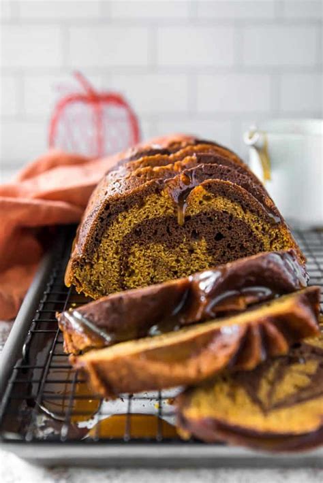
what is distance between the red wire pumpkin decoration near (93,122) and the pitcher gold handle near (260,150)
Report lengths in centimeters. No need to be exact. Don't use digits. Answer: Forty-one centimetres
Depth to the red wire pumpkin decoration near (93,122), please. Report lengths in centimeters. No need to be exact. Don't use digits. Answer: One hundred eight centimetres
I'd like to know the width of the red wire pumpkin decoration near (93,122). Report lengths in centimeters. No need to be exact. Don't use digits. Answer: Nine centimetres
